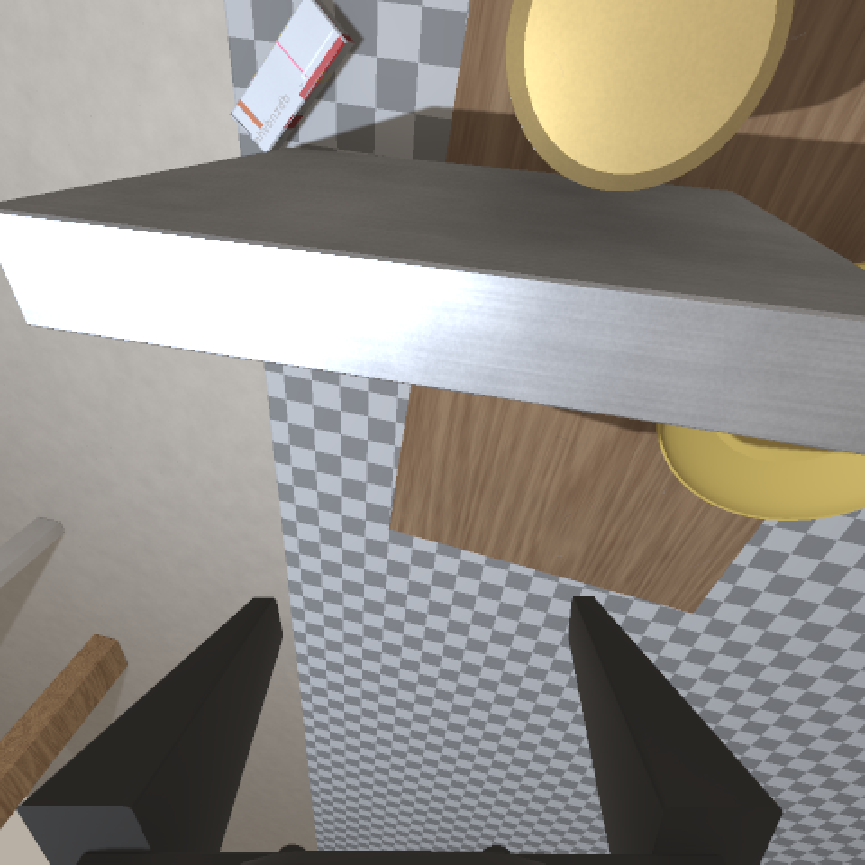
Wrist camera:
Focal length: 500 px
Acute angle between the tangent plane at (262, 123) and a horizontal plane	0 deg
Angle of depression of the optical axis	54 deg
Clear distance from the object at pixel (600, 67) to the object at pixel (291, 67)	80 millimetres
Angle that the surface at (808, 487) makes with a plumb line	61 deg
